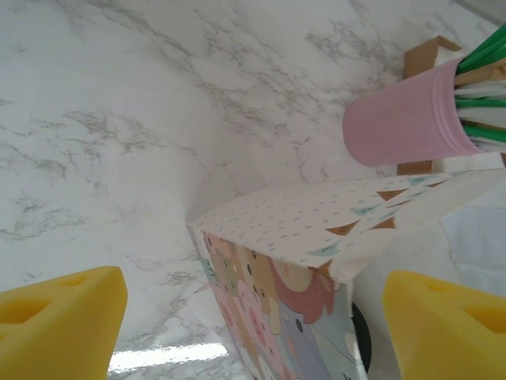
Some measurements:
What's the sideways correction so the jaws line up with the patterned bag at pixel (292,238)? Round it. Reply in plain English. The lateral move that lines the hand up with the patterned bag at pixel (292,238) is 2 cm to the right.
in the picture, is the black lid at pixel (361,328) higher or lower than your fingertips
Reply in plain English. In the picture, the black lid at pixel (361,328) appears lower than the fingertips.
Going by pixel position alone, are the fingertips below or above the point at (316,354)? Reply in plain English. In the picture, the fingertips are above the point at (316,354).
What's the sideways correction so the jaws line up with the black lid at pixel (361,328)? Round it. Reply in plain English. The lateral move that lines the hand up with the black lid at pixel (361,328) is 9 cm to the right.
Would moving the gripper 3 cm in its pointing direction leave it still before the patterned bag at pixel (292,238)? yes
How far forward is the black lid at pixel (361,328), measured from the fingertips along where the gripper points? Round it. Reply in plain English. The black lid at pixel (361,328) lies ahead of the gripper tips, along the gripper axis, by 11 cm.
